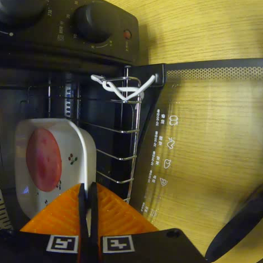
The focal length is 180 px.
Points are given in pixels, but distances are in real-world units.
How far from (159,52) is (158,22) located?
0.133ft

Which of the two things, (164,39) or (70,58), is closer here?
(70,58)

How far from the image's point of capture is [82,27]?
0.098 metres

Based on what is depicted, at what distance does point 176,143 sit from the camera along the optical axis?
0.539ft

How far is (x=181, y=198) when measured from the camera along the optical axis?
0.528ft

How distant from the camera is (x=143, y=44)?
169 millimetres

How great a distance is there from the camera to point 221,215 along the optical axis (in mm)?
135

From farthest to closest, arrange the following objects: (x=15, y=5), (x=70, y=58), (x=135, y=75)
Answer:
(x=135, y=75) → (x=70, y=58) → (x=15, y=5)

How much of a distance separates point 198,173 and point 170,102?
8.0 centimetres

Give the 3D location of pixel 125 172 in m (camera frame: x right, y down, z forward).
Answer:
(-0.004, 0.044, 0.162)

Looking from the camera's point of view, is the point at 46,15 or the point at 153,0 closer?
the point at 46,15

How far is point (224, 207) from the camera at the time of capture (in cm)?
13.4

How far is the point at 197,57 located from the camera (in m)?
0.137

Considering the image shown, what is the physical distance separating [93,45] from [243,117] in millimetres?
134

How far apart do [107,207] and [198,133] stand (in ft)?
0.331

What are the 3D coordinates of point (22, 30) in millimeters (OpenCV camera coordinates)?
(-61, -67, 74)

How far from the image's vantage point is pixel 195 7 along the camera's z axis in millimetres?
126
